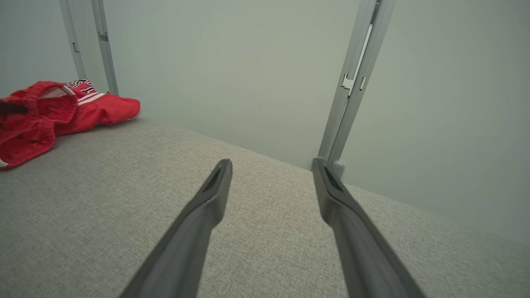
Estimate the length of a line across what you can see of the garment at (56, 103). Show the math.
Physical size ≈ 8.8 cm
Edges: (47, 81), (69, 134)
Size in the image = √((69 − 47)² + (134 − 81)²) = 57 px
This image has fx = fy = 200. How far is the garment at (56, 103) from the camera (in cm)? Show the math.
Distance from the camera = focal length × physical size / size in the image = 200 × 8.8 / 57 = 30.9 cm
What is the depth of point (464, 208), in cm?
52.9
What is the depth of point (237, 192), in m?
0.258
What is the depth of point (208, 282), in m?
0.161
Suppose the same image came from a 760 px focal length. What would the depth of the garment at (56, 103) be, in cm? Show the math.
Distance from the camera = focal length × physical size / size in the image = 760 × 8.8 / 57 = 117.3 cm
